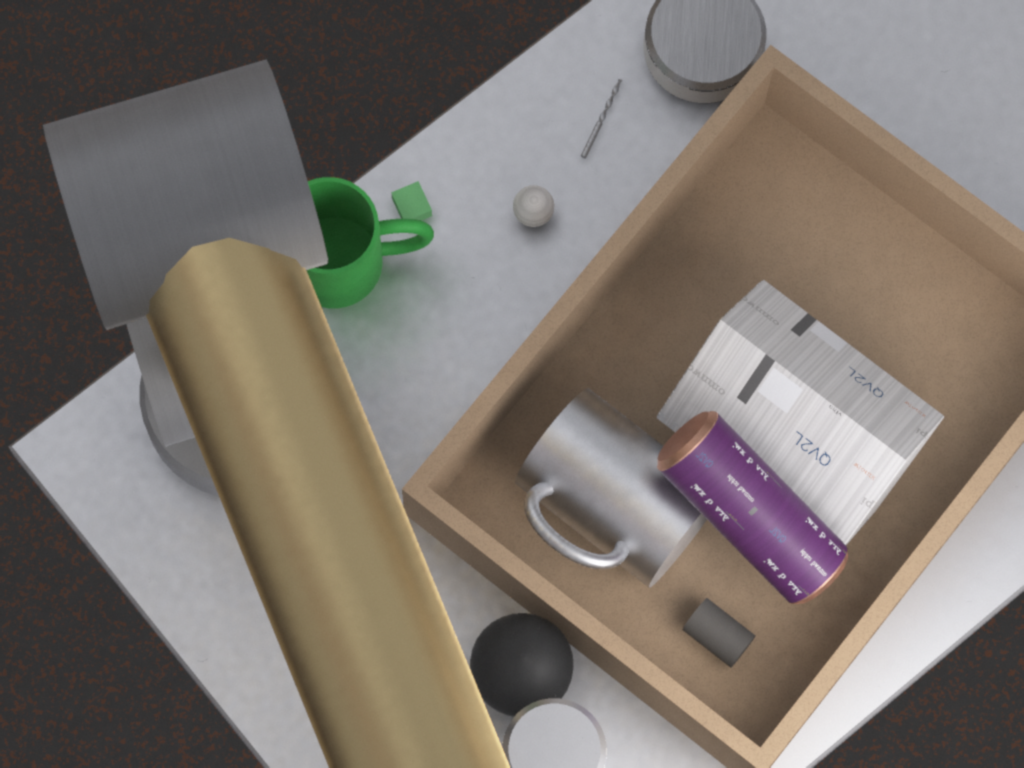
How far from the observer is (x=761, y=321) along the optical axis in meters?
2.053

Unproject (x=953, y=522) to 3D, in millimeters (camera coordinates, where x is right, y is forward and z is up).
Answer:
(290, 2047, -91)

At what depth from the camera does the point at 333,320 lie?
7.073 feet

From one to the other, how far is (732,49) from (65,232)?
95.4 cm

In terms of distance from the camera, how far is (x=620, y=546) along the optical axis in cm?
204.5

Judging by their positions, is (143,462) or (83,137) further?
(143,462)

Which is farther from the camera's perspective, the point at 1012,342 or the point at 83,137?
the point at 1012,342

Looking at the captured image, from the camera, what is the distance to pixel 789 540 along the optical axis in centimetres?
200.8

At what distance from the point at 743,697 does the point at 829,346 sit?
0.242 m

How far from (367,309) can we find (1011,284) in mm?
447

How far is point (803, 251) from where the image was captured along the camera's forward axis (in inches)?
85.40

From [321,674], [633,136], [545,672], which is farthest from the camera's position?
[633,136]

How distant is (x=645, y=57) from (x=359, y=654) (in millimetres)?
833

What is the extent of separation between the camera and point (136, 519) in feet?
6.949

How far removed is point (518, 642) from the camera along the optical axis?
2030mm

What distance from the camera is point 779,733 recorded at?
2009mm

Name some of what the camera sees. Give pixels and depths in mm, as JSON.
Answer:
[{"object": "box", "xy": [806, 407], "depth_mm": 2030}]

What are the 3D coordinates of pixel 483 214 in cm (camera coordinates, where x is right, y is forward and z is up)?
(-2.0, 217.7, 11.8)
